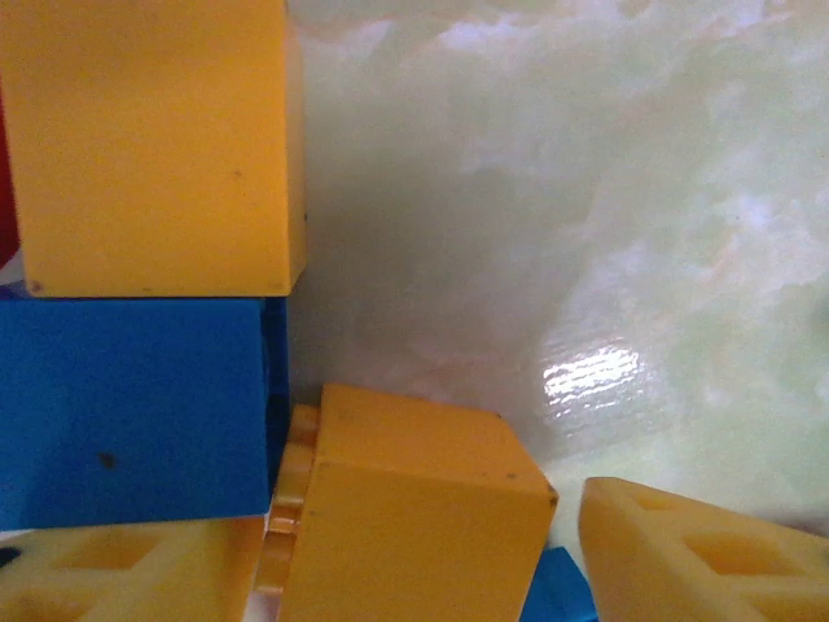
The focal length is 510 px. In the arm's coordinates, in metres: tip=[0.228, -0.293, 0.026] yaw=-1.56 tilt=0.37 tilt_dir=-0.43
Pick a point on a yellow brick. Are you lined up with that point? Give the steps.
Yellow brick: at (402, 493)
Going straight down, the gripper lands at: (420, 469)
Error right in the picture ≈ -0.006 m
Error up in the picture ≈ 0.007 m (measured parallel to the ground, though from here the point appears below the landing spot)
Picture right, in the arm's axes = (cos(yaw), sin(yaw)) = (cos(-1.56), sin(-1.56)) = (0.011, -1.000)
Picture up, in the arm's axes = (-sin(yaw), cos(yaw)) = (1.000, 0.011)
Move = error right × picture right + error up × picture up = -0.006 × (0.011, -1.000) + 0.007 × (1.000, 0.011) = (0.007, 0.006) m
Goal = tip + move = (0.228, -0.293) + (0.007, 0.006) = (0.235, -0.287) m
Distance to move = √(0.007² + 0.006²) = 0.009 m
Lined up (within 0.02 m)? 0.009 < 0.02, so yes
